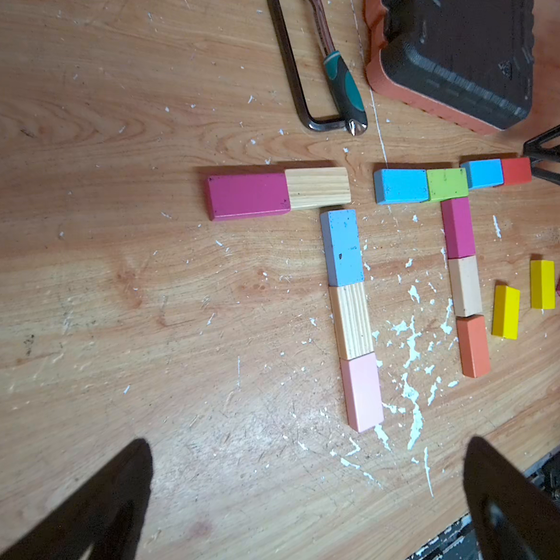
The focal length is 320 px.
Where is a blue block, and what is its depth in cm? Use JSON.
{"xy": [339, 221], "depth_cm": 27.2}
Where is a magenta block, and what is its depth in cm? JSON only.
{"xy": [240, 195], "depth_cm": 23.3}
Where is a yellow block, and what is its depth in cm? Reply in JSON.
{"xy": [543, 267], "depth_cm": 41.8}
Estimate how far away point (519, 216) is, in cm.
41.8
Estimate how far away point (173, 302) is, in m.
0.22
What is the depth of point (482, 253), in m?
0.38
